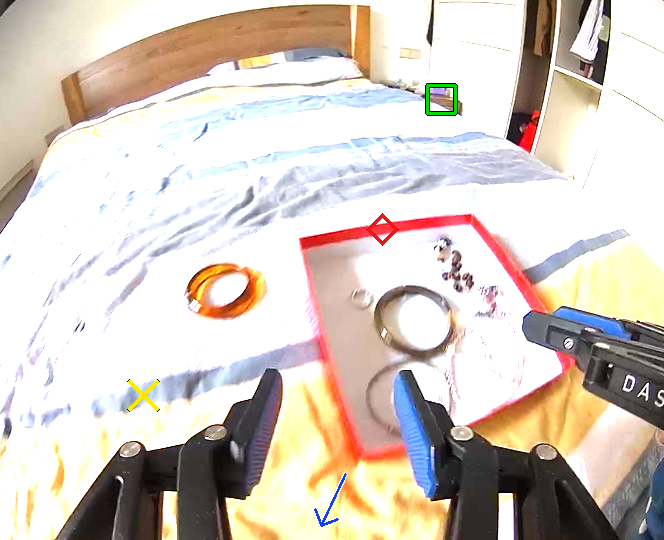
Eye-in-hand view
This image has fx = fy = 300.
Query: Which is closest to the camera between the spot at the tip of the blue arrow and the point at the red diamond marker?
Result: the spot at the tip of the blue arrow
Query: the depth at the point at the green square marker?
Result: approximately 151.1 cm
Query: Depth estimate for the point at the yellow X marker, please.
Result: approximately 20.5 cm
